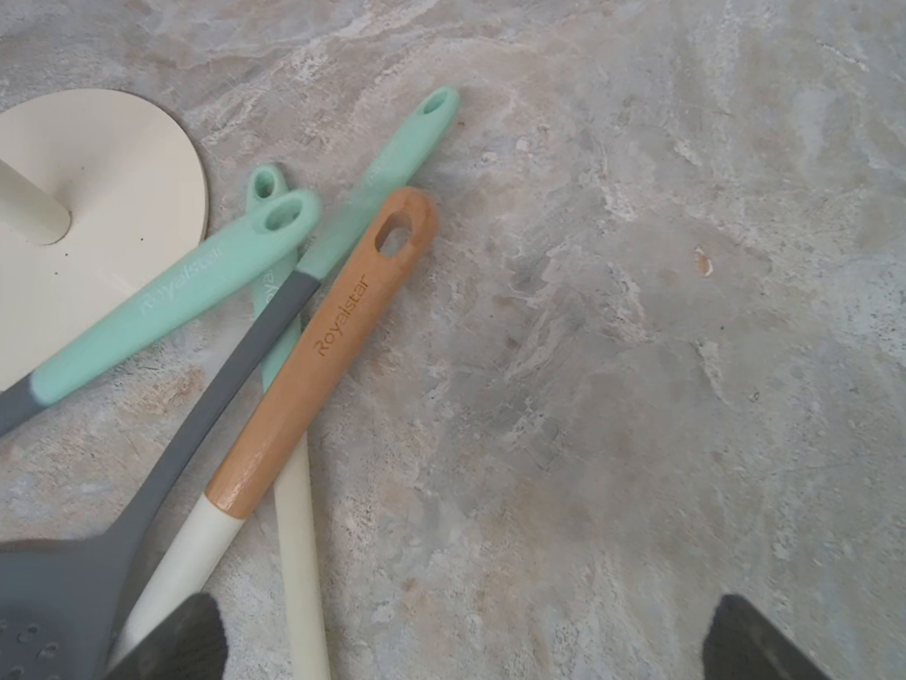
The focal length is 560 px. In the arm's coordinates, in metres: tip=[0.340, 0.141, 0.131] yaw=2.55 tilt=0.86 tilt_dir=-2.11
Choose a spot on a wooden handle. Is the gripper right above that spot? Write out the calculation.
Wooden handle: pixel (344, 322)
Where the gripper would land: (483, 580)
Gap right in the image: about -0.049 m
Gap up in the image: about 0.080 m
Image right, in the arm's axes = (cos(yaw), sin(yaw)) = (cos(2.55), sin(2.55)) = (-0.830, 0.558)
Image up, in the arm's axes = (-sin(yaw), cos(yaw)) = (-0.558, -0.830)
Move = gap right * image right + gap up * image up = -0.049 * (-0.830, 0.558) + 0.080 * (-0.558, -0.830) = (-0.004, -0.094) m
Target = tip + move = (0.340, 0.141) + (-0.004, -0.094) = (0.336, 0.047) m
Distance to move = sqrt((-0.004)^2 + (-0.094)^2) = 0.094 m
Lined up (within 0.02 m)? 0.094 >= 0.02, so no
